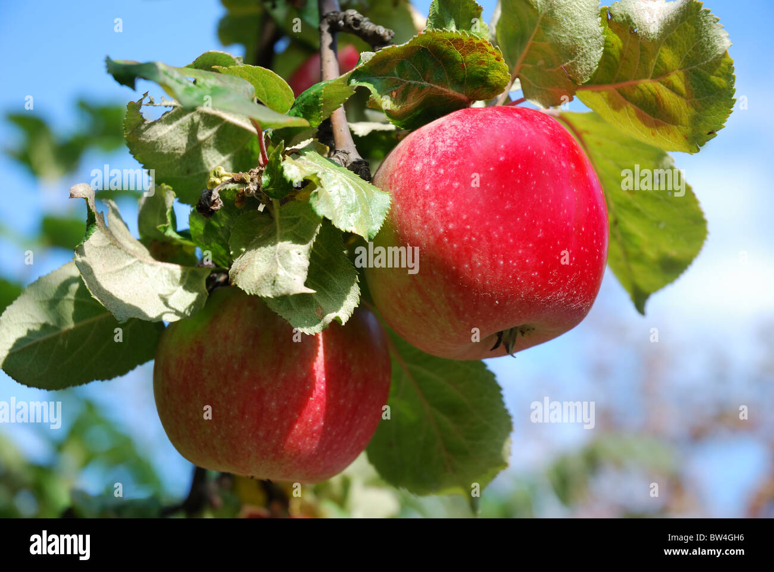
What width must the gripper clear to close on the large red apple near <490, 234>? Use a full sentence.
Edge to edge, the large red apple near <490, 234> spans 7.8 centimeters.

What's the depth to the large red apple near <490, 234>? Use a full sentence.
The distance from the camera to the large red apple near <490, 234> is 30.0 centimeters.

Determine the distance from the green leaf near <203, 90> to the large red apple near <490, 234>. Use a full sentence.
The Euclidean distance from the green leaf near <203, 90> to the large red apple near <490, 234> measures 9.9 centimeters.

What's the distance to the green leaf near <203, 90> from the camera position? Use a full sentence.
The camera is separated from the green leaf near <203, 90> by 26.0 centimeters.

